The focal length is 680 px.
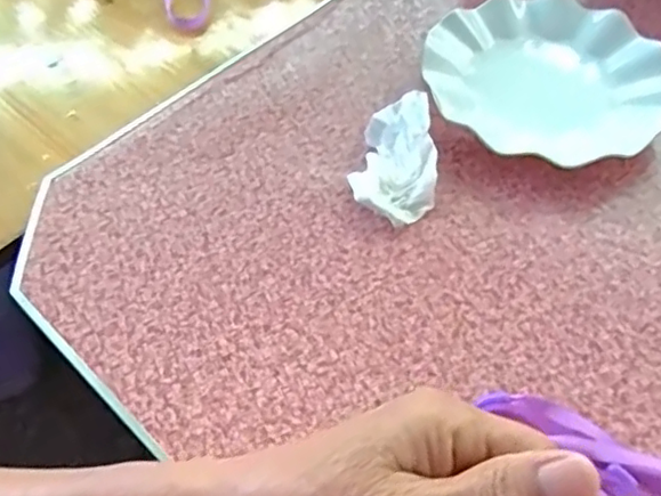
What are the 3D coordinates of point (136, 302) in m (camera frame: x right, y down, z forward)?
(-0.122, 0.034, 0.426)

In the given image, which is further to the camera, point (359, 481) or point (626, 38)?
point (626, 38)

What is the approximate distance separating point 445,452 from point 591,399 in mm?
186

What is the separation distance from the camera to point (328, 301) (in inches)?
16.74

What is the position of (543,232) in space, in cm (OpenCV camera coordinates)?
(14.3, -1.1, 45.4)

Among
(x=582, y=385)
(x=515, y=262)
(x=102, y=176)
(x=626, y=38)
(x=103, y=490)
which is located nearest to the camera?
(x=103, y=490)

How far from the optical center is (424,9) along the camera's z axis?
59.5 centimetres

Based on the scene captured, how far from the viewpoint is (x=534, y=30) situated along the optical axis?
0.554 meters

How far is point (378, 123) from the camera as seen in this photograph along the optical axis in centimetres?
48.4

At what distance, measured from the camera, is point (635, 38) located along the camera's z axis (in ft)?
1.752

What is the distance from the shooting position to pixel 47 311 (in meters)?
0.420

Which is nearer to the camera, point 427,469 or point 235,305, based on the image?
point 427,469

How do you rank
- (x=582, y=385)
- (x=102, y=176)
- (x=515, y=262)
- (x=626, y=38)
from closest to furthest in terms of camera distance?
(x=582, y=385), (x=515, y=262), (x=102, y=176), (x=626, y=38)

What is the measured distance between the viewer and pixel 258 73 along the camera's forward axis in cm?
54.2

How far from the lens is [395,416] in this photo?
0.799 ft

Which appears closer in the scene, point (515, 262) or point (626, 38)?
point (515, 262)

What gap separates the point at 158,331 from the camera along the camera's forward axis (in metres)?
0.415

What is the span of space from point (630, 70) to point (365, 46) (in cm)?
21.0

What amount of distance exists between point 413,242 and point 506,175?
9.0 centimetres

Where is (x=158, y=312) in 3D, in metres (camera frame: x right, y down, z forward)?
(-0.107, 0.040, 0.422)

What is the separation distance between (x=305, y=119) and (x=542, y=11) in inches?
8.78

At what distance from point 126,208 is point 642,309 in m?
0.345

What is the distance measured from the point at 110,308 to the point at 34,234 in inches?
3.41
